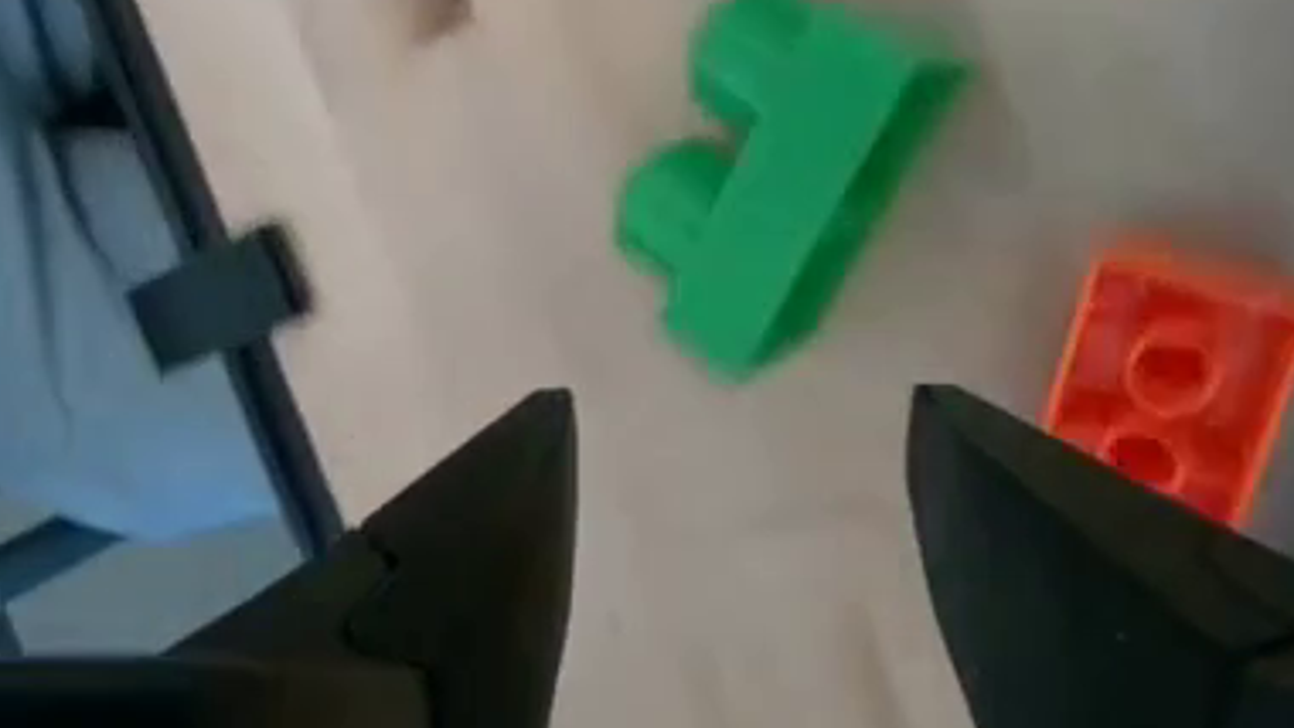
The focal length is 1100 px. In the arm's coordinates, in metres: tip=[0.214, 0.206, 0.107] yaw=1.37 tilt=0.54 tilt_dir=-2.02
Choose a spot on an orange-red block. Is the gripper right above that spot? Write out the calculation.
Orange-red block: at (1183, 382)
Going straight down, the gripper lands at: (978, 231)
Error right in the image ≈ 0.036 m
Error up in the image ≈ -0.016 m
Image right, in the arm's axes = (cos(yaw), sin(yaw)) = (cos(1.37), sin(1.37)) = (0.199, 0.980)
Image up, in the arm's axes = (-sin(yaw), cos(yaw)) = (-0.980, 0.199)
Move = error right * image right + error up * image up = 0.036 * (0.199, 0.980) + (-0.016) * (-0.980, 0.199) = (0.023, 0.032) m
Target = tip + move = (0.214, 0.206) + (0.023, 0.032) = (0.237, 0.238) m
Length of the move = sqrt(0.023^2 + 0.032^2) = 0.039 m
Lined up (within 0.02 m)? 0.039 >= 0.02, so no
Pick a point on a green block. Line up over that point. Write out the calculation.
Green block: at (781, 202)
Going straight down, the gripper lands at: (978, 231)
Error right in the image ≈ -0.024 m
Error up in the image ≈ 0.008 m
Image right, in the arm's axes = (cos(yaw), sin(yaw)) = (cos(1.37), sin(1.37)) = (0.199, 0.980)
Image up, in the arm's axes = (-sin(yaw), cos(yaw)) = (-0.980, 0.199)
Move = error right * image right + error up * image up = -0.024 * (0.199, 0.980) + 0.008 * (-0.980, 0.199) = (-0.013, -0.022) m
Target = tip + move = (0.214, 0.206) + (-0.013, -0.022) = (0.201, 0.184) m
Length of the move = sqrt((-0.013)^2 + (-0.022)^2) = 0.026 m
Lined up to begin with (within 0.02 m)? 0.026 >= 0.02, so no
